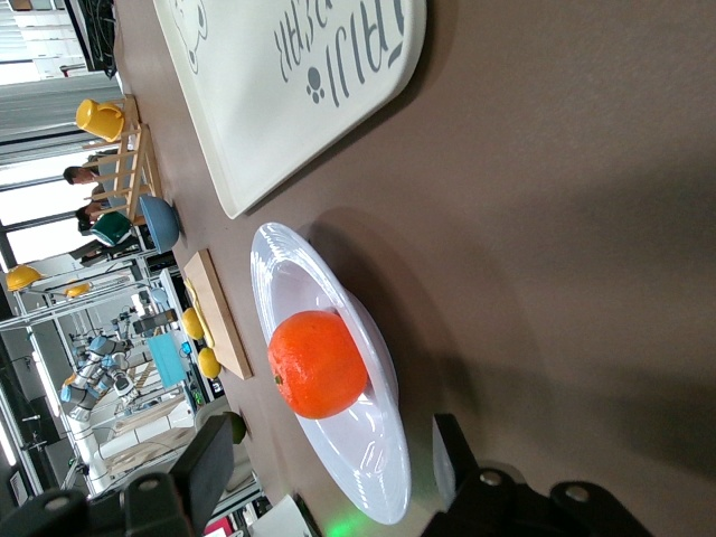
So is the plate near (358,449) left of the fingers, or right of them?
Right.
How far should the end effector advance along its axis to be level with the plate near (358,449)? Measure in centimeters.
About 14.8 centimeters.
